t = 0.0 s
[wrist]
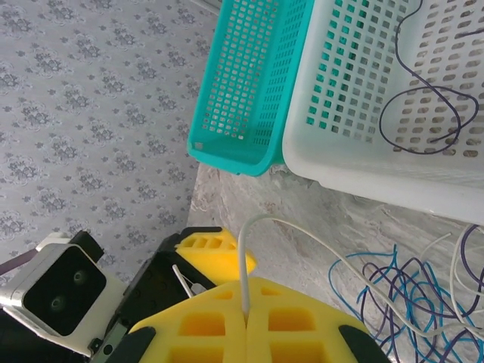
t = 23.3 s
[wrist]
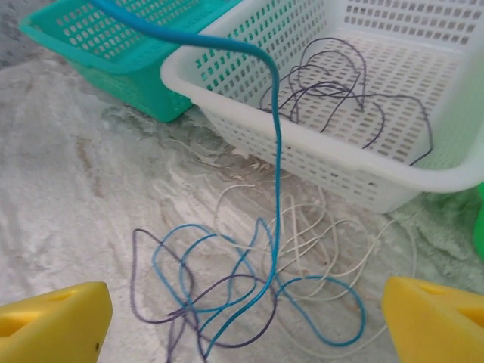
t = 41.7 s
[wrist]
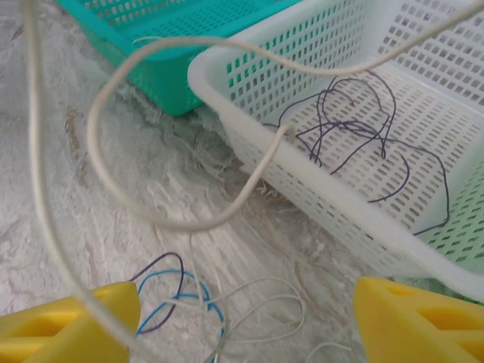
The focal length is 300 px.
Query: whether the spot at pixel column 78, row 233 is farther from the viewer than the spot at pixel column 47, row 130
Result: no
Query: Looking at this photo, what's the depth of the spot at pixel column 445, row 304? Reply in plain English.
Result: Around 7.1 cm.
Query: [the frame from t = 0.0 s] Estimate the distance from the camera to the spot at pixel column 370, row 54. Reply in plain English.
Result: The depth is 28.9 cm.
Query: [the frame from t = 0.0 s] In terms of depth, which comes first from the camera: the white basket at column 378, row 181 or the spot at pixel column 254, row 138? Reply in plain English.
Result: Looks like the white basket at column 378, row 181.
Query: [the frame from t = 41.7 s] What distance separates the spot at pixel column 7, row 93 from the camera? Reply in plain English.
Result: The spot at pixel column 7, row 93 sits about 35.2 cm away.
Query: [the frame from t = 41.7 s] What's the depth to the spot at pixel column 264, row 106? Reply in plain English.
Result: Roughly 32.0 cm.
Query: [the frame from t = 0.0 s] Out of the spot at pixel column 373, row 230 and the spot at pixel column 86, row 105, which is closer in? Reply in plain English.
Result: It's the spot at pixel column 373, row 230.
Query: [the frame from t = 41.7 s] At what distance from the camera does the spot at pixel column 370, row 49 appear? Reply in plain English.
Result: Maybe 41.6 cm.
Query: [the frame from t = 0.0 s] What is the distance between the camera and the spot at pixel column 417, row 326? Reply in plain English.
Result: It's roughly 24.9 cm from the lens.
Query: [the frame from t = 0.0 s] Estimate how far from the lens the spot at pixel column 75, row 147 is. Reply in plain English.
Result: I'd estimate 65.0 cm.
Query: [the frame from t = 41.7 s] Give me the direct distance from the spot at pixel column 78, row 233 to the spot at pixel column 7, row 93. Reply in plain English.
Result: Estimated: 22.6 cm.
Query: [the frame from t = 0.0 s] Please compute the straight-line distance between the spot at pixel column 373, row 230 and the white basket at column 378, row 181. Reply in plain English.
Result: Around 13.1 cm, point to point.
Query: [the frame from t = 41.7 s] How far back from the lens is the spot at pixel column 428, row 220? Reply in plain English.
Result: That's 27.7 cm.
